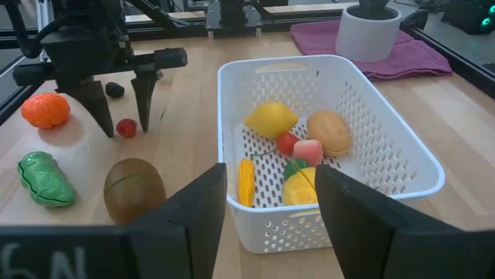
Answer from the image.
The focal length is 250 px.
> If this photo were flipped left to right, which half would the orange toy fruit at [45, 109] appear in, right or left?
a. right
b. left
a
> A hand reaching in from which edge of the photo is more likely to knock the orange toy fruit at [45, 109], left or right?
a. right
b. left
b
